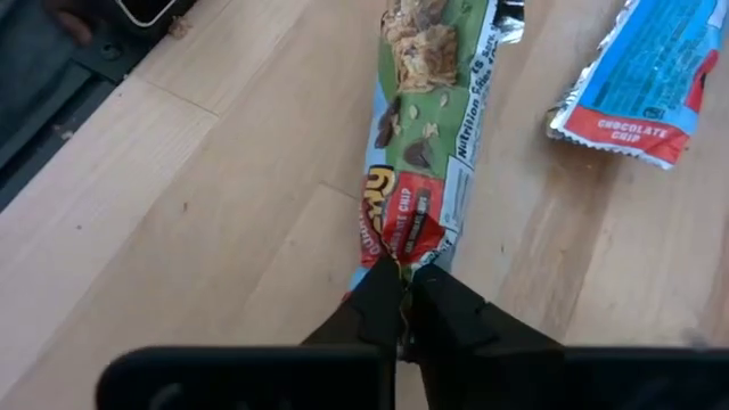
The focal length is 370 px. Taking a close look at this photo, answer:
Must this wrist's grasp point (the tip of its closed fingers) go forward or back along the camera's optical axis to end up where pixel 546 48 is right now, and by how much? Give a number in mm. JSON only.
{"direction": "forward", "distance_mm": 20}

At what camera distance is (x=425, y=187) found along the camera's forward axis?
9.9cm

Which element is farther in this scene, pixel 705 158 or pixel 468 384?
pixel 705 158

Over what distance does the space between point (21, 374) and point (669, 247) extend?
18.7cm

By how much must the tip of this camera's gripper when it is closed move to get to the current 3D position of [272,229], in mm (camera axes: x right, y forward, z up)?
(-39, 1, 12)

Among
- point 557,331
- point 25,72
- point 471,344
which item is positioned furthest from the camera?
point 25,72

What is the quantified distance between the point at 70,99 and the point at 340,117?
9.1 cm

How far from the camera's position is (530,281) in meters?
0.106

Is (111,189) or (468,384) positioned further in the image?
(111,189)

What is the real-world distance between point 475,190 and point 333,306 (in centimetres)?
5.5

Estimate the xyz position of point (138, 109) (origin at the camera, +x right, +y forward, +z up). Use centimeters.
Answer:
(-7.6, 12.1, 3.2)

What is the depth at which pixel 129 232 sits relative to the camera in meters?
0.109

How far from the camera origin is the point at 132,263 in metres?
0.107

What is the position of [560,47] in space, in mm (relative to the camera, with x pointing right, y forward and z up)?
(68, 129, 56)

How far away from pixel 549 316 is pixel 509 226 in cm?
2.8

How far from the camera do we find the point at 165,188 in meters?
0.113

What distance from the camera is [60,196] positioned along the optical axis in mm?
113

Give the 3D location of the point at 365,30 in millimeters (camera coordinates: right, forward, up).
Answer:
(-1, 131, 63)

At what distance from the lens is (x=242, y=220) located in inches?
4.35

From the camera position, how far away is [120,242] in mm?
108

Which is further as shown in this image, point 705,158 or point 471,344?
point 705,158

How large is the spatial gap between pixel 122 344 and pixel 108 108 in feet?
0.249

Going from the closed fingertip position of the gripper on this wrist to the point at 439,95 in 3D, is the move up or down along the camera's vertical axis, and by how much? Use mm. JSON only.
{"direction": "up", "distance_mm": 49}

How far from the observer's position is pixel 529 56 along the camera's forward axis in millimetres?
128

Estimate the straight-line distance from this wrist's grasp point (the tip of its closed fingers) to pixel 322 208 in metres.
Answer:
0.030

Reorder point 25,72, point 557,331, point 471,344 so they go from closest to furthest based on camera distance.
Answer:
1. point 471,344
2. point 557,331
3. point 25,72

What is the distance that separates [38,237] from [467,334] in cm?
12.5
